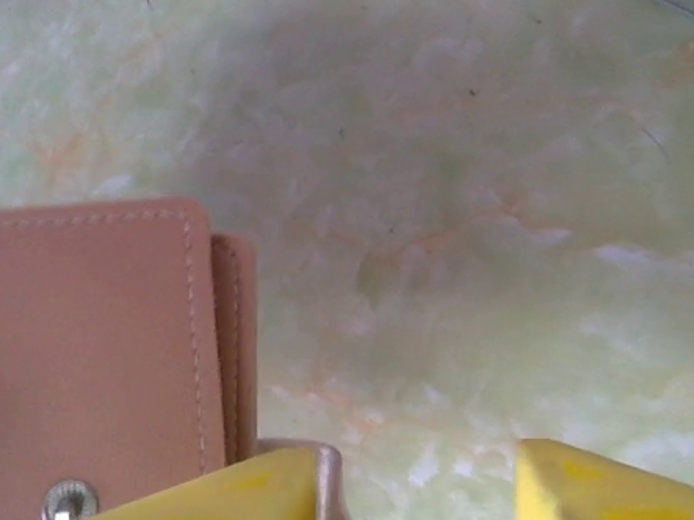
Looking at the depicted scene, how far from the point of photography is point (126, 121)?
30.0cm

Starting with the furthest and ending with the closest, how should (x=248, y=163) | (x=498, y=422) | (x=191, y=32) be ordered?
(x=191, y=32), (x=248, y=163), (x=498, y=422)

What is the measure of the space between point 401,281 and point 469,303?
1.02 inches

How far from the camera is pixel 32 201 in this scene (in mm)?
340

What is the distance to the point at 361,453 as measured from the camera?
0.703 ft

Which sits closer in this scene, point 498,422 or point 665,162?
point 665,162

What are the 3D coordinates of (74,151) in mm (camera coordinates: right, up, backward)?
(-138, 56, -322)

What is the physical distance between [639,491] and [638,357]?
10.5cm

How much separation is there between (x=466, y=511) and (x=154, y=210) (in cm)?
14.0

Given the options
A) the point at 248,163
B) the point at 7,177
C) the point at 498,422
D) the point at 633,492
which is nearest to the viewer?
the point at 633,492

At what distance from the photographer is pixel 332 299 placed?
0.23m

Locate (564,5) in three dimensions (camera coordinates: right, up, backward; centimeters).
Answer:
(6.8, 8.0, -18.2)

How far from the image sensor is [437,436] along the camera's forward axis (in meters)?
0.20

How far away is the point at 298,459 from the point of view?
3.44 inches

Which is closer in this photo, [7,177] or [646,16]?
[646,16]

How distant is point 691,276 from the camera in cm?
15.8

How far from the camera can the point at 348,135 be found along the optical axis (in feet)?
0.74

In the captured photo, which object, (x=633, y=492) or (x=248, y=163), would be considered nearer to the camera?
(x=633, y=492)

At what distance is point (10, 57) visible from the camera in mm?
365

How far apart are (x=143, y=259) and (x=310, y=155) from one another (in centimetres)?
13.6

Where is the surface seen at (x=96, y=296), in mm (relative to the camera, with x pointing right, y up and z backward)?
(-42, -6, -107)

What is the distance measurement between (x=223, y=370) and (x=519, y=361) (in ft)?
0.35

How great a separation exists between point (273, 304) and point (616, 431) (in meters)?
0.13
